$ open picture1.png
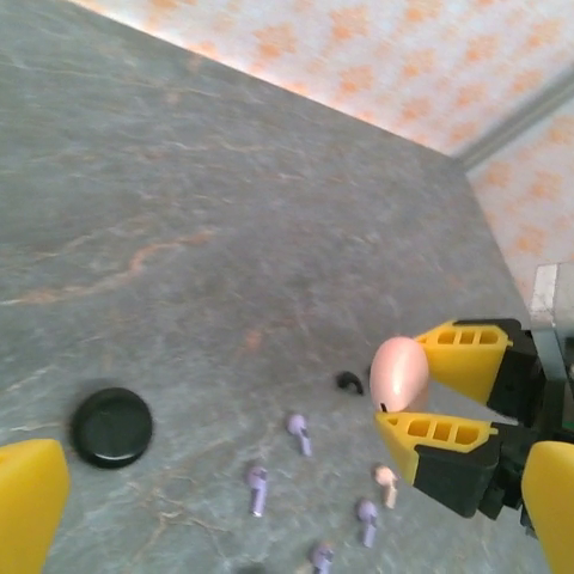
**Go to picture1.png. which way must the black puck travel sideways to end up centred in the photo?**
Right

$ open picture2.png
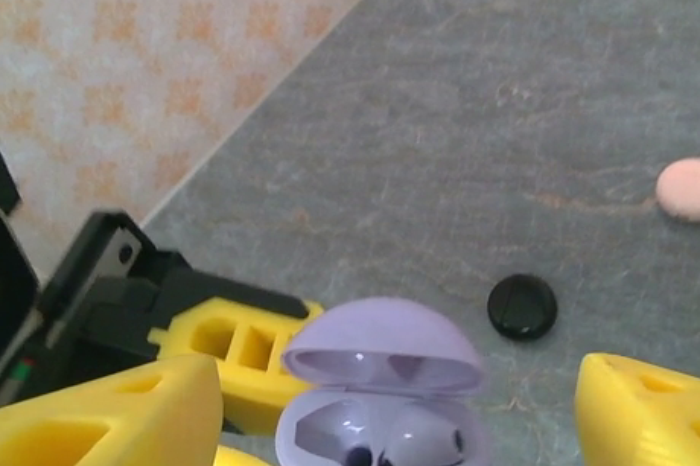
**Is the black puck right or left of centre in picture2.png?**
Right

